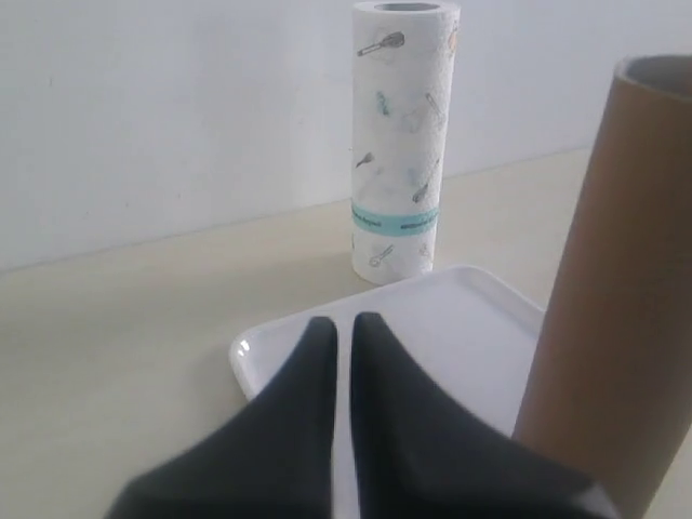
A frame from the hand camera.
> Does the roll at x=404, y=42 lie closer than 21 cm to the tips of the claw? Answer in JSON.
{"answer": false}
